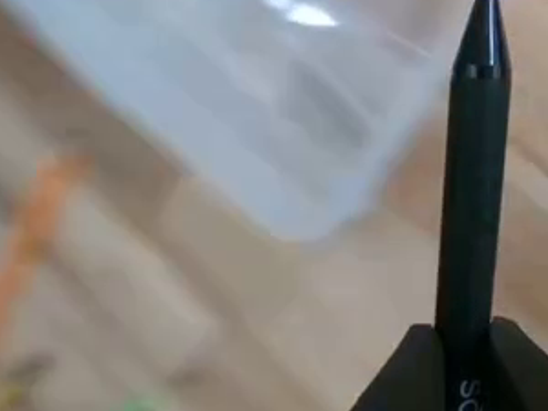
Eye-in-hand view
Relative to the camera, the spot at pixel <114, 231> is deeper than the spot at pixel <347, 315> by 2.4 in.
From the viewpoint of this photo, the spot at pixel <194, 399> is 10.5 in away.
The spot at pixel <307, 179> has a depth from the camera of 9.4 in.
